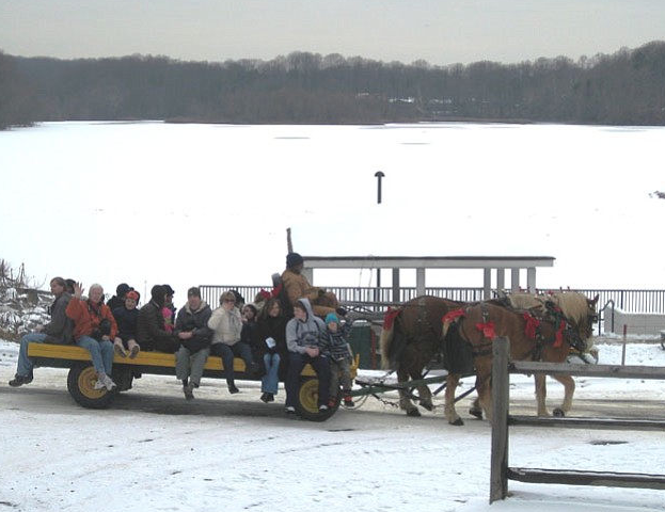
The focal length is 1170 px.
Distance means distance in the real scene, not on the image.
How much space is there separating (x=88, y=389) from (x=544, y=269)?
24122 mm

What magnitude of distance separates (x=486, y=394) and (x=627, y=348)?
9342 mm

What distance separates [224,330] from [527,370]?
5294 millimetres

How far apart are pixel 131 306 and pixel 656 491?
655 centimetres

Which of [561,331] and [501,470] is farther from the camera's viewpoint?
[561,331]

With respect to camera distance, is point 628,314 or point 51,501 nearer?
point 51,501

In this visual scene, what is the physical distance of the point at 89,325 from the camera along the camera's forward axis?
12.5 metres

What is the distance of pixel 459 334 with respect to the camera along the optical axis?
12.5m

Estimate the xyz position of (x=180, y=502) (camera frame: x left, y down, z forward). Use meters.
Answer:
(1.08, 1.76, 8.36)

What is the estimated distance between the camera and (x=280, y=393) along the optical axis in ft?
47.7

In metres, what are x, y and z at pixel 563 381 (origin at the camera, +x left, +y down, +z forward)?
(-2.55, 1.39, 13.00)

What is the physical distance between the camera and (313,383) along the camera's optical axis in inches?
482

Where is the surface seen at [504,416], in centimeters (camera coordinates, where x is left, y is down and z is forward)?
(-116, 108, 790)

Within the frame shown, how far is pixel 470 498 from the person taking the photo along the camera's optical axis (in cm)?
836

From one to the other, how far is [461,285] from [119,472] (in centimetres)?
2312

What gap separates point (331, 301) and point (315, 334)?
2.79ft

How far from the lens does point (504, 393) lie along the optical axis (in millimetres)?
7887

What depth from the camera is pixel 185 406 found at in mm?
12821

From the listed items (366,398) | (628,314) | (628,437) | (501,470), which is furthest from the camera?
(628,314)

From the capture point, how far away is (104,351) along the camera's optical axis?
40.8 ft

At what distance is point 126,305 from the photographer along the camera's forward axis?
13.0m

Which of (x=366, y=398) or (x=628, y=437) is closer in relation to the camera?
(x=628, y=437)

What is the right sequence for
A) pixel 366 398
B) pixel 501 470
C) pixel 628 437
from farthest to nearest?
pixel 366 398 → pixel 628 437 → pixel 501 470
